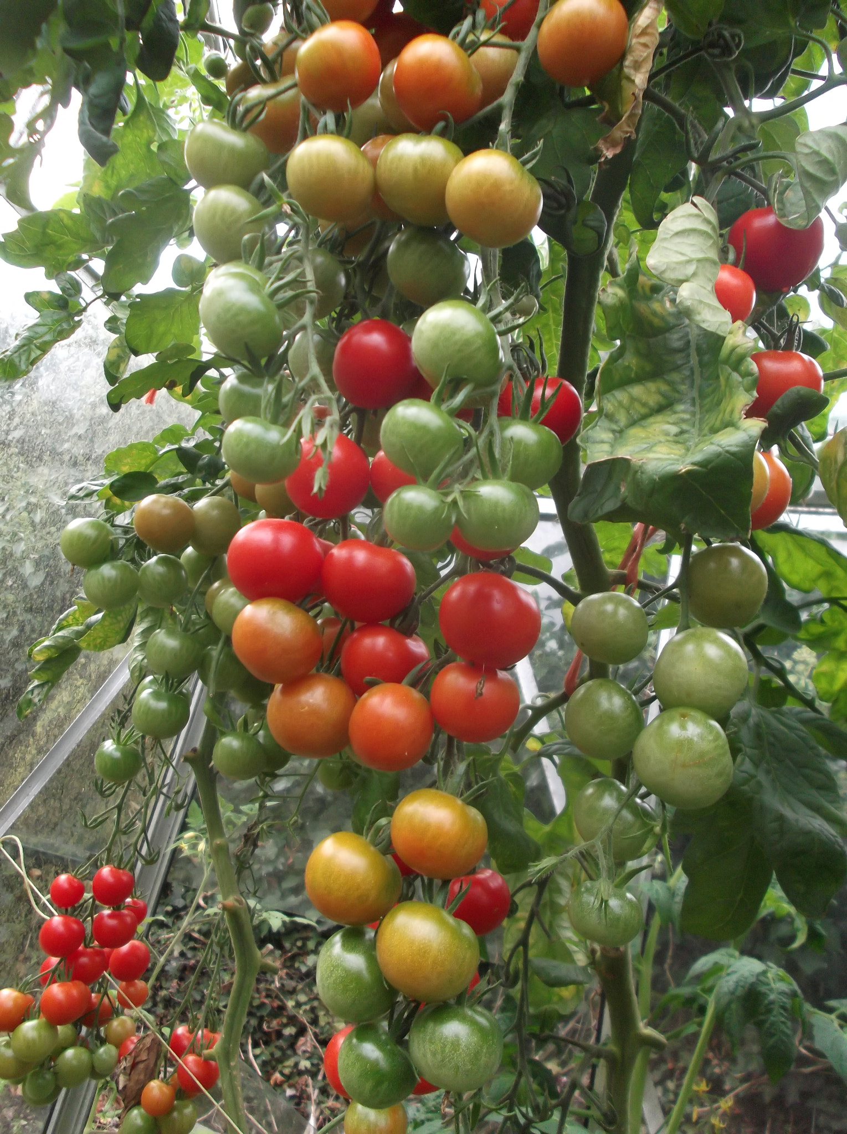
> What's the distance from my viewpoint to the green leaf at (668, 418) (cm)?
39.2
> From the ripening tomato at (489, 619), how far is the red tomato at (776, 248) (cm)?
25.8
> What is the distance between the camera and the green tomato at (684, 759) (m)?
0.394
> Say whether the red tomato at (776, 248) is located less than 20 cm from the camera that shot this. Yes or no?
no
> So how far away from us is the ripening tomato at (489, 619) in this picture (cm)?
41.8
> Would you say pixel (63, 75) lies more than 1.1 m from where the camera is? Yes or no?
no
